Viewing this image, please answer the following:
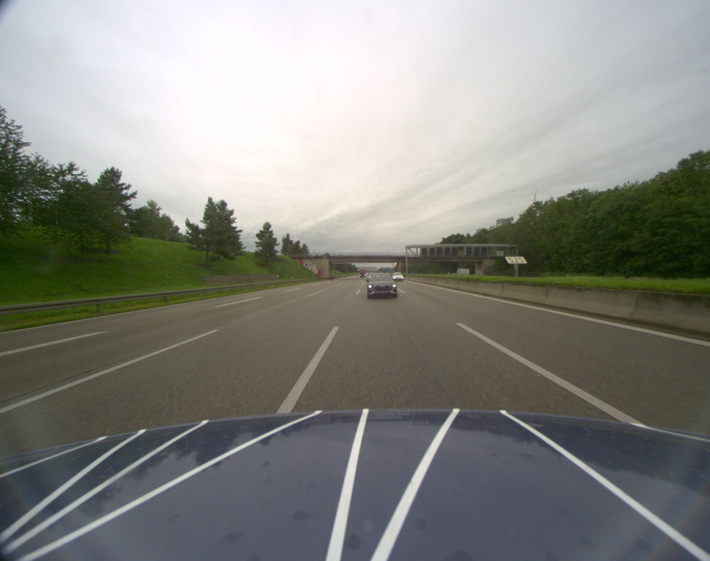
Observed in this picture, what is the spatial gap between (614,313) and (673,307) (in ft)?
4.91

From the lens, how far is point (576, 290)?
29.2 feet

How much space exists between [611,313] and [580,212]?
53.2m

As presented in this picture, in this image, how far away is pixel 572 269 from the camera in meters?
47.0

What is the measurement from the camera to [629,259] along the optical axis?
133ft

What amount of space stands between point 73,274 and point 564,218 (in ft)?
235

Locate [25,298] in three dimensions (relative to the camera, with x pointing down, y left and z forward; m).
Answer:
(1.13, 21.20, 18.25)

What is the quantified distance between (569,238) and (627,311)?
51321mm

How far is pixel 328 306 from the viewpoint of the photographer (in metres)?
13.7

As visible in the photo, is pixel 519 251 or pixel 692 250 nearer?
pixel 692 250

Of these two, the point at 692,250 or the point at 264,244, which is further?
the point at 264,244

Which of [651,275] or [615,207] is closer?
[651,275]

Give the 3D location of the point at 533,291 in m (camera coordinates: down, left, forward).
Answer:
(0.45, -7.66, 11.13)

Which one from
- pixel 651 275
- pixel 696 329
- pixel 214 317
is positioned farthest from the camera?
pixel 651 275

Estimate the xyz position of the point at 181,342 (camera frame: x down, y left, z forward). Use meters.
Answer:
(1.64, 4.61, 7.40)

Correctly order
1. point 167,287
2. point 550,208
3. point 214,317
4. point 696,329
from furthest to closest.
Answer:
point 550,208, point 167,287, point 214,317, point 696,329

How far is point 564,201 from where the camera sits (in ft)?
187

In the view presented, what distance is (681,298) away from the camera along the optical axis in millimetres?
5810

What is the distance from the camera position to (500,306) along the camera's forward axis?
1122 centimetres

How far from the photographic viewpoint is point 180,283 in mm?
32857

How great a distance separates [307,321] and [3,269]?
25.4 meters

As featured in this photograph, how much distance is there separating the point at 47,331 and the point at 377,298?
46.2 feet

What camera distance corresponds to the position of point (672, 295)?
6.00 m
